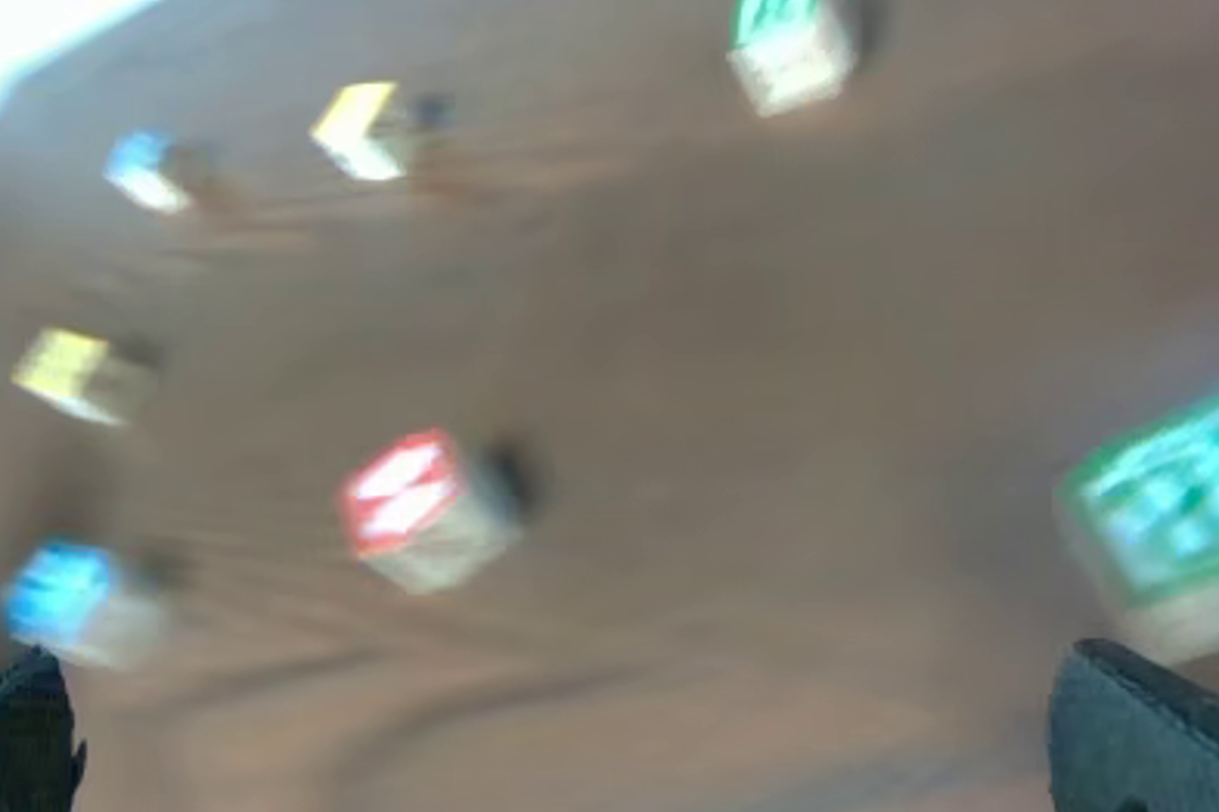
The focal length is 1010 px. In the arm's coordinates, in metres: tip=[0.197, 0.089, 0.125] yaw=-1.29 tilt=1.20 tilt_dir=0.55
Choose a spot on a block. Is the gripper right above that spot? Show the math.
Block: pixel (1208, 509)
Where the gripper would land: below the image
Gap right in the image ≈ 0.065 m
Gap up in the image ≈ 0.056 m
Image right, in the arm's axes = (cos(yaw), sin(yaw)) = (cos(-1.29), sin(-1.29)) = (0.277, -0.961)
Image up, in the arm's axes = (-sin(yaw), cos(yaw)) = (0.961, 0.277)
Move = gap right * image right + gap up * image up = 0.065 * (0.277, -0.961) + 0.056 * (0.961, 0.277) = (0.072, -0.047) m
Goal = tip + move = (0.197, 0.089) + (0.072, -0.047) = (0.269, 0.042) m
Length of the move = sqrt(0.072^2 + (-0.047)^2) = 0.086 m
Lined up (within 0.02 m)? 0.086 >= 0.02, so no
